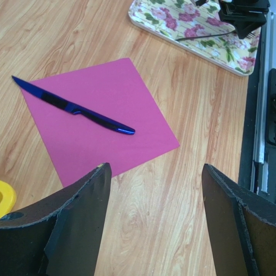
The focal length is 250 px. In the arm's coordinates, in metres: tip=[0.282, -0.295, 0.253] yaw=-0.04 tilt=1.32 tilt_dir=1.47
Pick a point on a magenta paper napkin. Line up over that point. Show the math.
Magenta paper napkin: pixel (123, 97)
Going straight down, the gripper lands at: (117, 221)
Gap right in the picture ≈ -0.006 m, after correcting for the viewing angle (in raw pixels, the point is right of the landing spot)
Gap up in the picture ≈ 0.211 m
Picture right, in the arm's axes = (cos(yaw), sin(yaw)) = (cos(-0.04), sin(-0.04)) = (0.999, -0.040)
Picture up, in the arm's axes = (-sin(yaw), cos(yaw)) = (0.040, 0.999)
Move = gap right × picture right + gap up × picture up = -0.006 × (0.999, -0.040) + 0.211 × (0.040, 0.999) = (0.002, 0.211) m
New position = tip + move = (0.282, -0.295) + (0.002, 0.211) = (0.284, -0.084) m
Distance to move = √(0.002² + 0.211²) = 0.211 m
Lined up before moving (within 0.02 m)? 0.211 ≥ 0.02, so no
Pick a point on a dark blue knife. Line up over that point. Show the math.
Dark blue knife: pixel (73, 107)
Going straight down, the gripper lands at: (117, 221)
Gap right in the picture ≈ -0.086 m
Gap up in the picture ≈ 0.173 m
Picture right, in the arm's axes = (cos(yaw), sin(yaw)) = (cos(-0.04), sin(-0.04)) = (0.999, -0.040)
Picture up, in the arm's axes = (-sin(yaw), cos(yaw)) = (0.040, 0.999)
Move = gap right × picture right + gap up × picture up = -0.086 × (0.999, -0.040) + 0.173 × (0.040, 0.999) = (-0.079, 0.176) m
New position = tip + move = (0.282, -0.295) + (-0.079, 0.176) = (0.203, -0.119) m
Distance to move = √((-0.079)² + 0.176²) = 0.193 m
Lined up before moving (within 0.02 m)? 0.193 ≥ 0.02, so no
